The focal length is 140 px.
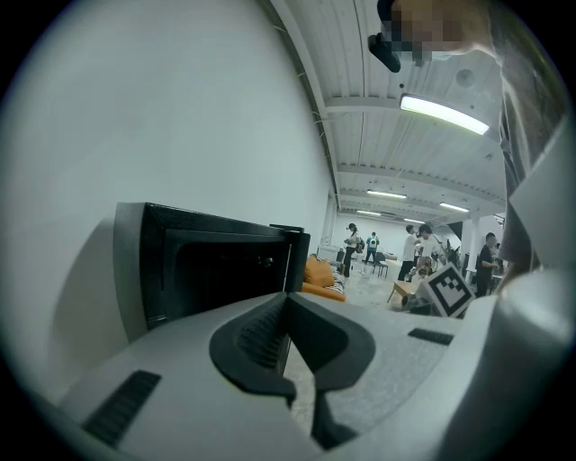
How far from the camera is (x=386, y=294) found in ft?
7.834

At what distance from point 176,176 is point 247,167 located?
0.395 meters

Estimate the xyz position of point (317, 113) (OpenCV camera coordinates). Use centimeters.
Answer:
(42.0, -159.4, 151.8)

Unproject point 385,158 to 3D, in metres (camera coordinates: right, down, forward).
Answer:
(2.029, -1.445, 2.242)

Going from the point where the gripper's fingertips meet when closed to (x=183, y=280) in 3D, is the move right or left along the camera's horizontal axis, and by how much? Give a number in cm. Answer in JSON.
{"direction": "left", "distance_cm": 36.9}

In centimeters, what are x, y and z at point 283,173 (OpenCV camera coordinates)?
(-3.2, -47.1, 109.3)

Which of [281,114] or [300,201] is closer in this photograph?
[281,114]

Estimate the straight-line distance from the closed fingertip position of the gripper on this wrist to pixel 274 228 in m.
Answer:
0.210

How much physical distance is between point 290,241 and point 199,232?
30.1 centimetres

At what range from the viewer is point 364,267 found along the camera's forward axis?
14.226ft

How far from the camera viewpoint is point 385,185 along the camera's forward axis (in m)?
3.229

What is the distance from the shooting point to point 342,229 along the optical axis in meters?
4.545

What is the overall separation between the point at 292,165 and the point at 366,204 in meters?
4.125

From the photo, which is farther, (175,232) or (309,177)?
(309,177)

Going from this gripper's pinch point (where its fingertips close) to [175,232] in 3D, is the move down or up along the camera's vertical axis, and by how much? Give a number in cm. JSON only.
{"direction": "up", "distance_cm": 5.0}

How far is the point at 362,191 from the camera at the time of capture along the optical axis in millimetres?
4005

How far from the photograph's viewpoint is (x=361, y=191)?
13.166 ft

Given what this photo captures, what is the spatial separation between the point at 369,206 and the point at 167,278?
17.126ft

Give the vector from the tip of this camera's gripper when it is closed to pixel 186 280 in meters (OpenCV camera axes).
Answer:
(-0.363, 0.129, 0.291)

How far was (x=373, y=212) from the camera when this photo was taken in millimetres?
4226

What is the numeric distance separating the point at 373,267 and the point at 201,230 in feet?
16.468

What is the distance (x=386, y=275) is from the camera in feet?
11.966

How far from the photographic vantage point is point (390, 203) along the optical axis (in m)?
3.862

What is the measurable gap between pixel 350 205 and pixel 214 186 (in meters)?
4.753

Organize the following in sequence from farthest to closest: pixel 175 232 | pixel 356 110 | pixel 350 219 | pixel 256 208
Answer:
pixel 350 219
pixel 356 110
pixel 256 208
pixel 175 232

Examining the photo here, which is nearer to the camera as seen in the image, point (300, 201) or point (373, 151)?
point (300, 201)

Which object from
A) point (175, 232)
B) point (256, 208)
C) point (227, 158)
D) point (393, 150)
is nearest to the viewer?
point (175, 232)
